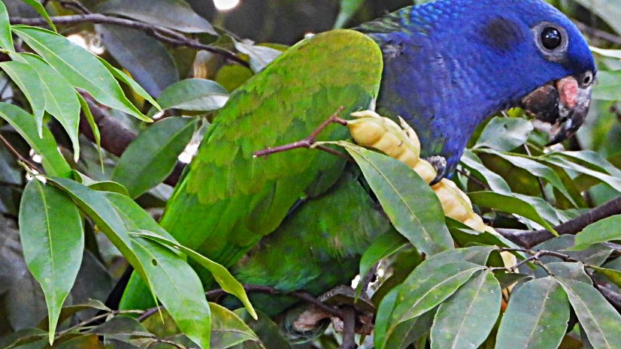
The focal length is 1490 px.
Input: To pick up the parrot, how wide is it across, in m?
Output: 0.092
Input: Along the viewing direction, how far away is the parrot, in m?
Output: 0.653
